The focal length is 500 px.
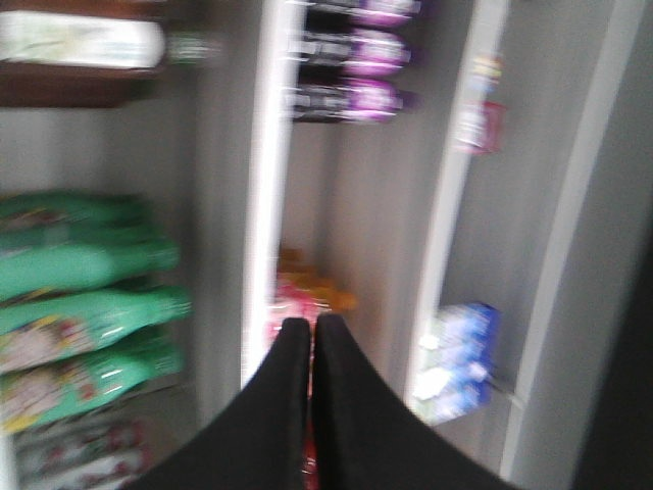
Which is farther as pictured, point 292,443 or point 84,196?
point 84,196

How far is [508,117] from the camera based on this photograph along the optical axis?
2.965 ft

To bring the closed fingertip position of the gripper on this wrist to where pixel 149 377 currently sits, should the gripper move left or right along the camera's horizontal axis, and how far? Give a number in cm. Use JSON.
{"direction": "left", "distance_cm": 21.3}

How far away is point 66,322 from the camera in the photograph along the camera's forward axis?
551 mm

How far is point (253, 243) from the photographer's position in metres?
0.50

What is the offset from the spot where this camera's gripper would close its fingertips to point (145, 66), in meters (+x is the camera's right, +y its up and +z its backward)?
(-0.158, 0.180, -0.355)

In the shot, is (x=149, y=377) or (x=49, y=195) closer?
(x=149, y=377)

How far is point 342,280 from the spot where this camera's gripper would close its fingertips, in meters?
0.72

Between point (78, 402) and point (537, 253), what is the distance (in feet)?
2.43

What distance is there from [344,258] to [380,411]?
760 mm

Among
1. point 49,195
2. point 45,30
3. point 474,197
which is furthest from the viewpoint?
point 474,197

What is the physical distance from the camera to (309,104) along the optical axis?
58.1 cm

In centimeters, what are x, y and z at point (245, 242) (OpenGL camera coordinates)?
(-7.0, -1.7, -51.7)

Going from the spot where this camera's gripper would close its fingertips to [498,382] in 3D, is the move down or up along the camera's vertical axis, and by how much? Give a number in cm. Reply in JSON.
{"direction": "down", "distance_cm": 25.9}

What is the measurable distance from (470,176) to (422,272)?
348mm

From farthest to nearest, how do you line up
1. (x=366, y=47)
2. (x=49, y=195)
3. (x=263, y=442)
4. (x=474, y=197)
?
(x=474, y=197) > (x=49, y=195) > (x=366, y=47) > (x=263, y=442)

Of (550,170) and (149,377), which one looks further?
(550,170)

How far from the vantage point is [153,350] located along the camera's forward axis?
26.34 inches

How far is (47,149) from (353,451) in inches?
34.65

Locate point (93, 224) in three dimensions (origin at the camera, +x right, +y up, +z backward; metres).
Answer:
(-0.310, 0.003, -0.714)

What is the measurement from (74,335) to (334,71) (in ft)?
1.35

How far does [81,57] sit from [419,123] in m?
0.41

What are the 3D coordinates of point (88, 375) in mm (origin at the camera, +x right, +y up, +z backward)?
(-270, -179, -612)

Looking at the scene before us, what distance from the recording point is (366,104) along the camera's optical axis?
24.52 inches

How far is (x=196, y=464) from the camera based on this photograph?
0.06 metres

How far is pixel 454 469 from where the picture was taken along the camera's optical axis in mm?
62

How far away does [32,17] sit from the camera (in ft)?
1.53
